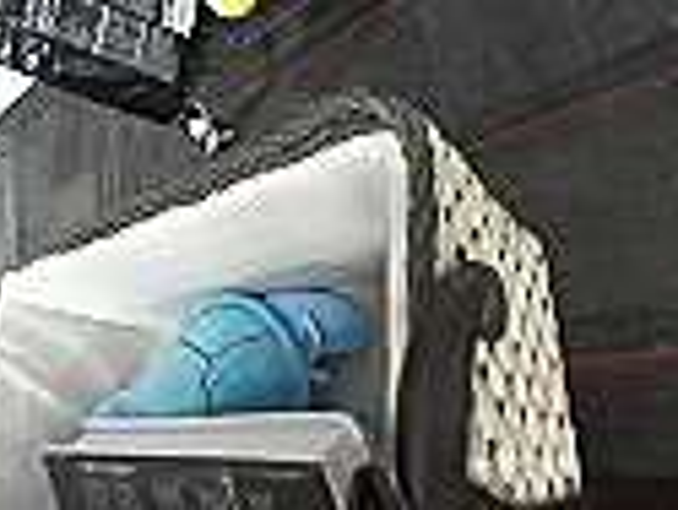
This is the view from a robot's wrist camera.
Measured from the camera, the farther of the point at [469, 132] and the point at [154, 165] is the point at [154, 165].
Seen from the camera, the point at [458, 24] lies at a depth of 747 millimetres.
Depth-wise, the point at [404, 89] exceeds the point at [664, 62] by 190 millimetres.
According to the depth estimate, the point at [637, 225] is 597 millimetres from the camera.
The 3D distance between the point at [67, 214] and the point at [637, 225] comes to 1397 millimetres.
